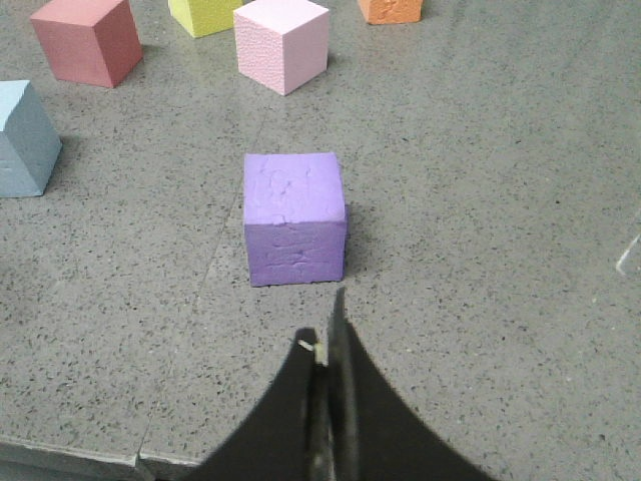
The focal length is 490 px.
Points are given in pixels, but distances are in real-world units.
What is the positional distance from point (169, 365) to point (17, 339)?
9.2cm

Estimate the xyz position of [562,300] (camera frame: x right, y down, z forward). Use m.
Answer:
(0.153, 0.045, 0.311)

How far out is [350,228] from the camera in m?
0.348

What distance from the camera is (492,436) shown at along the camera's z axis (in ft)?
0.837

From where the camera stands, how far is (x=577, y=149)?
0.410 m

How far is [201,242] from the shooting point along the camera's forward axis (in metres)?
0.338

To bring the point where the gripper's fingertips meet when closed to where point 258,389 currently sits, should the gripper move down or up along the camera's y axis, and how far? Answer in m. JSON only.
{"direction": "down", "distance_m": 0.056}

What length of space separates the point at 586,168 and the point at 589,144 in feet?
0.109

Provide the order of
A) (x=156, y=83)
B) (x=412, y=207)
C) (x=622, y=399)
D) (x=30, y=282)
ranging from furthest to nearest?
(x=156, y=83) → (x=412, y=207) → (x=30, y=282) → (x=622, y=399)

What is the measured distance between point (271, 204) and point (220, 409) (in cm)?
11.3

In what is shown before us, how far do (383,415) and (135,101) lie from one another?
17.05 inches

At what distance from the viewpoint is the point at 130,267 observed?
1.061ft

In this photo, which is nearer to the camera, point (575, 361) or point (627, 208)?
point (575, 361)

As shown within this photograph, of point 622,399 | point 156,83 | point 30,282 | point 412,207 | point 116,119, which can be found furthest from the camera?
point 156,83

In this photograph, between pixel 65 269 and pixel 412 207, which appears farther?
pixel 412 207

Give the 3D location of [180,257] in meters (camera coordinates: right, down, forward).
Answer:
(-0.091, 0.019, 0.330)

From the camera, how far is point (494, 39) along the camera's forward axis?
1.745 ft

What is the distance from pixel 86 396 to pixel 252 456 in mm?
237

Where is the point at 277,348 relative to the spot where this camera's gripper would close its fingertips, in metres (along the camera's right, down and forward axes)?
(-0.026, 0.037, 0.169)

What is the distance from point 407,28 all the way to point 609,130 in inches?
9.29

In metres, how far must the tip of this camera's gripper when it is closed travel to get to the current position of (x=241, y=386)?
0.169

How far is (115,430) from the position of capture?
0.255m

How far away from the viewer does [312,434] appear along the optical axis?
0.073 meters

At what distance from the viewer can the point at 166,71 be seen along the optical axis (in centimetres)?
48.0

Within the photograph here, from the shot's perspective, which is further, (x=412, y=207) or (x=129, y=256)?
(x=412, y=207)

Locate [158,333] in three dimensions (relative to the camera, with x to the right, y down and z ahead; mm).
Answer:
(-93, 61, 292)

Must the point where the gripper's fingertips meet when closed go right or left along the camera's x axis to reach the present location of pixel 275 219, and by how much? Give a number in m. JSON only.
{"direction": "left", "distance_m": 0.026}
